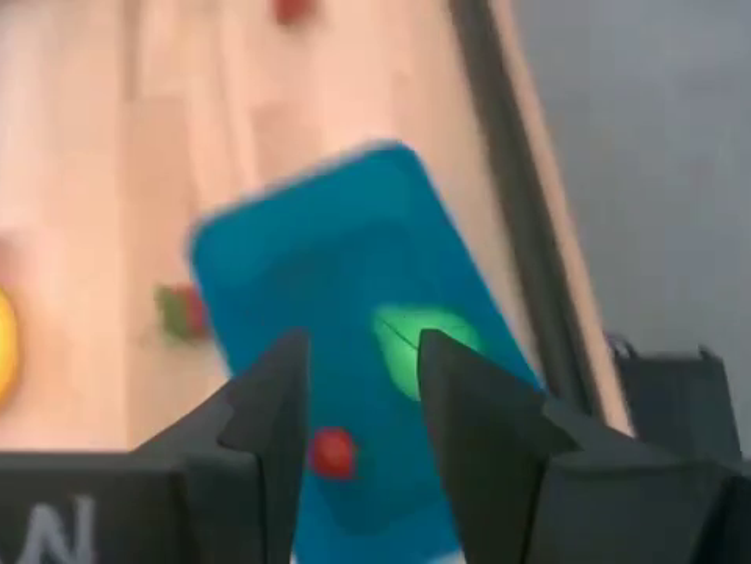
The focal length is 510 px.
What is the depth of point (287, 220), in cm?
28.1
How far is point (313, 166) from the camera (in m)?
0.33
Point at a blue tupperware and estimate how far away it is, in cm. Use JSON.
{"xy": [340, 248], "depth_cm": 31.0}
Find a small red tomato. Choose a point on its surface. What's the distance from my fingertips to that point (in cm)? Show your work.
Where the fingertips would meet: pixel (362, 367), depth ≈ 10.9 cm
Small red tomato: pixel (334, 447), depth ≈ 28.1 cm
Forward = object depth - fingertip depth = 28.1 - 10.9 = 17.2 cm
Right of the fingertips ≈ 0.1 cm
Down from the fingertips ≈ 7.4 cm
Straight-line distance = √(forward² + right² + down²) = √(17.2² + 0.1² + 7.4²) = 18.7 cm
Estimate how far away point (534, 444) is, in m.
0.06
